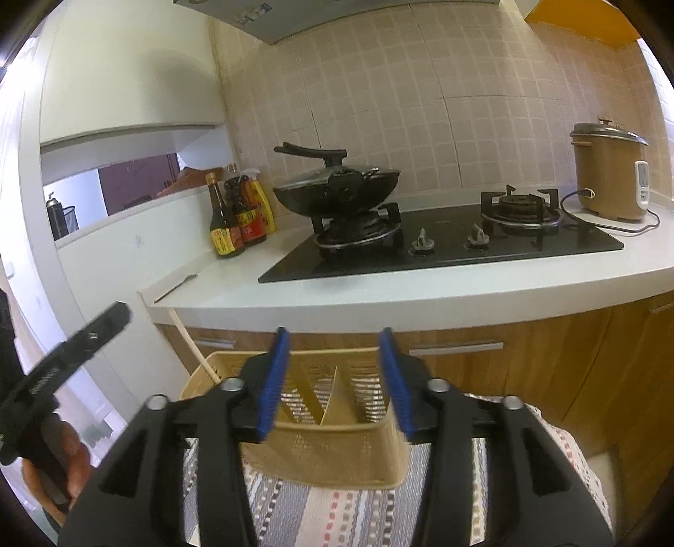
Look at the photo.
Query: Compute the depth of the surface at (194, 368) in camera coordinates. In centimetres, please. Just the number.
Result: 61.4
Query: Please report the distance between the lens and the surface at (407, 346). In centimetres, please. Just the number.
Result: 35.4
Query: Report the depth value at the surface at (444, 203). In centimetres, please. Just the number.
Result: 77.2
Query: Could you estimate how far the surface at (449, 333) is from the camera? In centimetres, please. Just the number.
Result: 32.2
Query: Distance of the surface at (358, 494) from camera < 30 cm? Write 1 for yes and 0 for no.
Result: 1
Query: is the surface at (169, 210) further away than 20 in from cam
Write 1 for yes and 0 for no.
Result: 1
